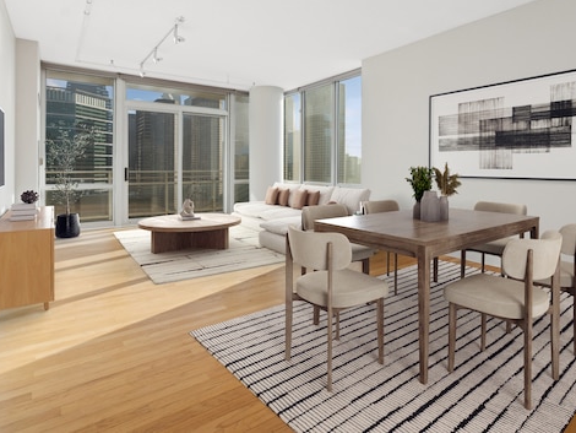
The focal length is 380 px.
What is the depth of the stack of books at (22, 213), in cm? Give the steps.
Edges: (9, 211), (38, 211)
True size ≈ 25.9 cm
Apparent size = 38 - 9 = 29 px
Distance from the camera = focal length × true size / apparent size = 380 × 25.9 / 29 = 339.4 cm
